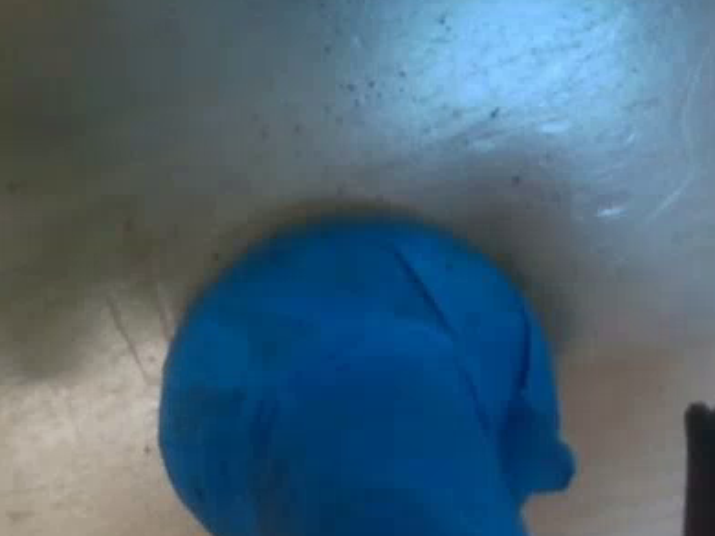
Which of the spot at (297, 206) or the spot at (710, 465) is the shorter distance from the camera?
The spot at (710, 465)
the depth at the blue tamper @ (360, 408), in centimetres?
11.2 centimeters
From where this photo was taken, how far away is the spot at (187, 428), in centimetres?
13.1 centimeters
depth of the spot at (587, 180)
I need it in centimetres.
14.4 centimeters
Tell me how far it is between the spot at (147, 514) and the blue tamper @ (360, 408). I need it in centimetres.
5.3 centimeters
